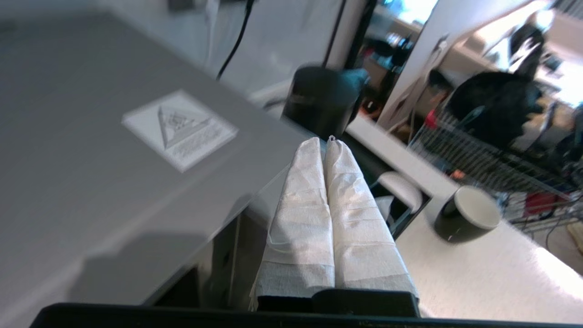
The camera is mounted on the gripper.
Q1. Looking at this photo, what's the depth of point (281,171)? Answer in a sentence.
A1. Point (281,171) is at a depth of 0.212 meters.

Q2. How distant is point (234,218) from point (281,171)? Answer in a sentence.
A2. Taking depth into account, point (281,171) and point (234,218) are 0.048 meters apart.

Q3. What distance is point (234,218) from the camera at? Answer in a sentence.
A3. The camera sees point (234,218) at a depth of 0.188 meters.

